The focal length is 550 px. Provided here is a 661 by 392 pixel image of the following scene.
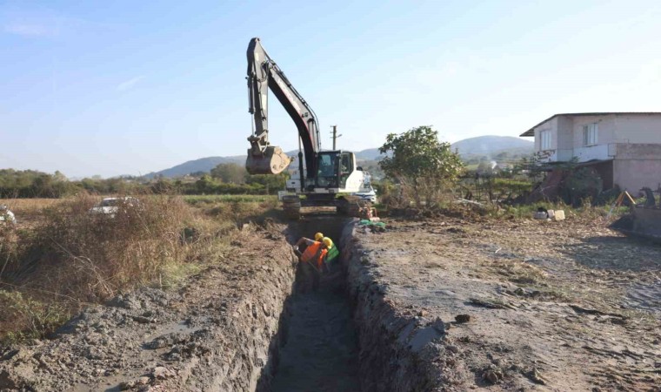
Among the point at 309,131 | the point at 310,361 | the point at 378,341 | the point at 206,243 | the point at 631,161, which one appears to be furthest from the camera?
the point at 631,161

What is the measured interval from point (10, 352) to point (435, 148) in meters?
22.2

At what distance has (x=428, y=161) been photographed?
2459 cm

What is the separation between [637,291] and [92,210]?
9200 mm

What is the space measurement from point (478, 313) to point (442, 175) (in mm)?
17758

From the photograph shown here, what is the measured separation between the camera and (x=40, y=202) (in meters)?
12.0

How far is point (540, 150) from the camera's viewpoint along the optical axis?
3194 cm

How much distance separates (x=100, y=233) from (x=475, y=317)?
22.4 ft

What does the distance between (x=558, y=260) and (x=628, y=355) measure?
560 centimetres

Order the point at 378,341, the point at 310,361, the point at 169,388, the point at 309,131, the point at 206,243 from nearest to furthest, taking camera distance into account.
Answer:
the point at 169,388, the point at 378,341, the point at 310,361, the point at 206,243, the point at 309,131

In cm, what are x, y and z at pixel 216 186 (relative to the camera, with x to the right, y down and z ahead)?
(-827, -67, 4012)

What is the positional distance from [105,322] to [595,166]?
26394mm

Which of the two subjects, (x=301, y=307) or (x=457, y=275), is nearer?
(x=457, y=275)

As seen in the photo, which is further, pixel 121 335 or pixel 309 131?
pixel 309 131

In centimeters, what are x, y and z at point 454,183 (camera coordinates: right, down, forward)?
(523, -53, 2325)

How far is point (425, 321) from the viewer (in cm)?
581

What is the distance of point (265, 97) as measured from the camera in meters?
13.8

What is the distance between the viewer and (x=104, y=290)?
741 cm

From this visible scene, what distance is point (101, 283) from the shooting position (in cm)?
742

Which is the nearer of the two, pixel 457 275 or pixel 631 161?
pixel 457 275

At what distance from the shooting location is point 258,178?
42812 millimetres

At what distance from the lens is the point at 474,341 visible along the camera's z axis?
5.18m

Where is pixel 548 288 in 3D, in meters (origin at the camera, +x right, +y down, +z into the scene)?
(3.09, 1.31, 7.80)
